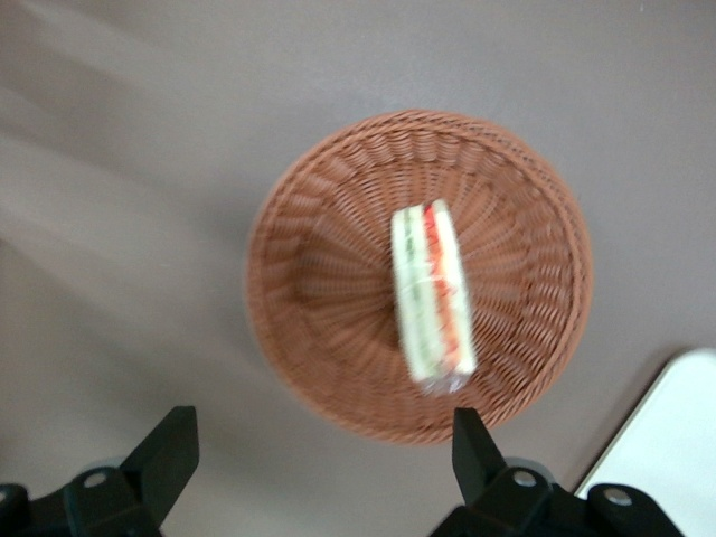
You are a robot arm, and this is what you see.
What is the distance between the camera and the tray at (671, 449)? (in centimetres) Answer: 44.4 centimeters.
What distance is pixel (346, 491) from the camera at? (in centimetres) Answer: 47.9 centimeters.
If you measured from the camera, how much farther would pixel (152, 284) be than the sandwich at (431, 294)? (in centimetres) Answer: 11.2 centimeters.
How far into the scene is pixel (289, 367), counting from the camera? (in centimetres) Answer: 39.9 centimeters.
When you look at this picture and think about how far things are from the camera, which would you say is nearer, pixel (417, 479) or pixel (246, 47)? Answer: Pixel (246, 47).
Between the tray at (671, 449) and the basket at (302, 281), what's the distance? (in centimetres) Answer: 41.4 centimeters.
